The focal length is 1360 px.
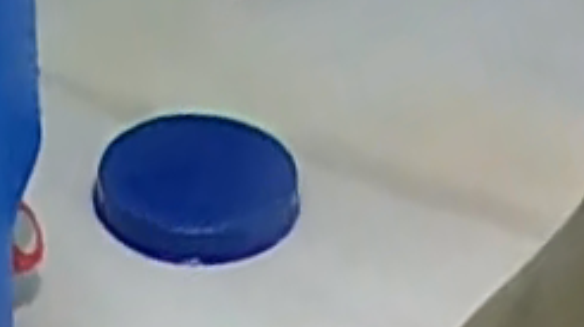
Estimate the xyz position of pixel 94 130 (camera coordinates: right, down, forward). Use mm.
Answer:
(-158, -27, 1080)

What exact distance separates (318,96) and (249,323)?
0.555 meters

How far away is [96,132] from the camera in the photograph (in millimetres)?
1089

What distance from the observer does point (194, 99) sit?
1.164 meters

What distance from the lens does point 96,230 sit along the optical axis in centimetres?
79.0

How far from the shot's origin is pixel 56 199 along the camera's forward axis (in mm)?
1115

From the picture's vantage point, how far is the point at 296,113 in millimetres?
1293

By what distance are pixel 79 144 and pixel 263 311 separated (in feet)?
1.169

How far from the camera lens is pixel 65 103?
3.350ft

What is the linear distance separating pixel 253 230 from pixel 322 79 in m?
0.518

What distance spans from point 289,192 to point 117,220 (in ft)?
0.339

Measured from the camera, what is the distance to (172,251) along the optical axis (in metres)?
0.776

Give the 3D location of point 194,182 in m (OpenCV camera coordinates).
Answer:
(-0.057, 0.011, 0.796)

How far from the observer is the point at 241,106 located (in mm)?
1225

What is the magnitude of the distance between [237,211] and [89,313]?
107mm

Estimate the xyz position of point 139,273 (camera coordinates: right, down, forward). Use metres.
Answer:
(-0.086, 0.062, 0.764)

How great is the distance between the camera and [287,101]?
1269 mm

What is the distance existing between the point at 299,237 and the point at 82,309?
5.28 inches
